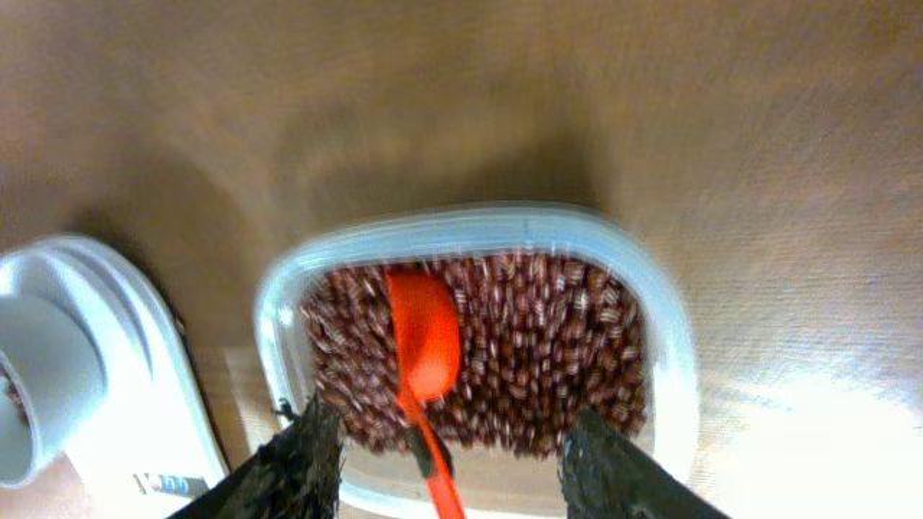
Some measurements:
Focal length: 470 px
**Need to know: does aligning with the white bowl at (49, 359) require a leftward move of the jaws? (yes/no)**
yes

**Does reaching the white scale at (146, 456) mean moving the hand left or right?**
Going by the photo, left.

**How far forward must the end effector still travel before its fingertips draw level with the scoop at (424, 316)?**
91 millimeters more.

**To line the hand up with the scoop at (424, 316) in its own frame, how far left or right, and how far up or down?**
The alignment correction needed for the scoop at (424, 316) in the tool frame is 14 millimeters to the left and 29 millimeters down.

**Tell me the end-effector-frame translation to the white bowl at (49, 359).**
You'd move 234 millimeters to the left, 91 millimeters down and 143 millimeters forward.

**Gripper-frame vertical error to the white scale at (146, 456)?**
You'd move 199 millimeters down.

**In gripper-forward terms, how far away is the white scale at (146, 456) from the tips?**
173 millimeters ahead.

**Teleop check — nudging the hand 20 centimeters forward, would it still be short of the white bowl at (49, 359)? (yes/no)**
no

